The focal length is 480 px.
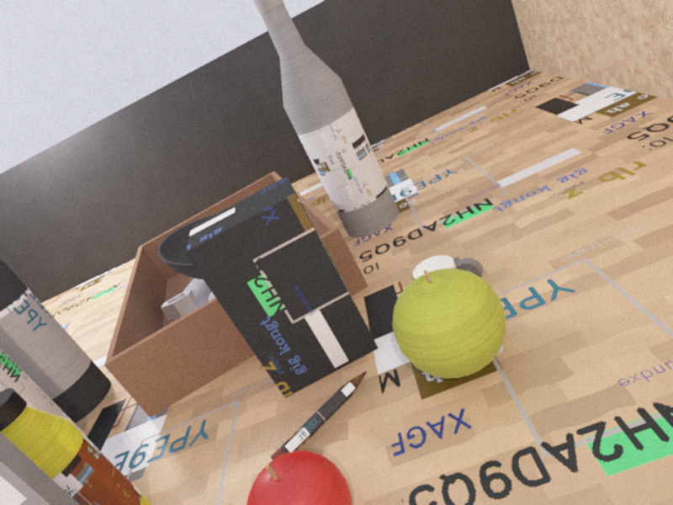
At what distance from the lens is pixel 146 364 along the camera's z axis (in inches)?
18.21

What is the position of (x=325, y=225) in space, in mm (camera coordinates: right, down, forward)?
(-12, -29, 505)

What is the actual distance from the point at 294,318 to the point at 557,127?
0.471m

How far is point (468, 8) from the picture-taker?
0.871m

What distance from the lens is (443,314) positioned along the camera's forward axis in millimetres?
307

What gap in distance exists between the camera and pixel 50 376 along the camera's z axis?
52.0 cm

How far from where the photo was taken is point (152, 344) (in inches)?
18.04

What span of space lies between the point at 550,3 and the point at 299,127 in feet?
1.562

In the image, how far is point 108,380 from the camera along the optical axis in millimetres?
584

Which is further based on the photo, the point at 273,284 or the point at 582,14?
the point at 582,14

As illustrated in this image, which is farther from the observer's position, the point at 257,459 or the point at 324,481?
the point at 257,459

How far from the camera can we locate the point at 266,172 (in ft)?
3.234

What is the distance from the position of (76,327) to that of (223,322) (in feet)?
1.638

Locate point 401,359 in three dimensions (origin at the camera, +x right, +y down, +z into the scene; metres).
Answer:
(0.053, 0.087, 0.387)

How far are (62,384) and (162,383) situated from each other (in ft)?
0.467

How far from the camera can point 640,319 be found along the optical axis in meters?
0.316

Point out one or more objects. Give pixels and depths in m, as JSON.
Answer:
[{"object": "bottle", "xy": [329, 129], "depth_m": 0.553}, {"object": "pencil", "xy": [320, 417], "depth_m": 0.360}, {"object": "nut", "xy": [180, 305], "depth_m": 0.586}, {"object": "box", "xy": [280, 287], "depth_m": 0.372}]
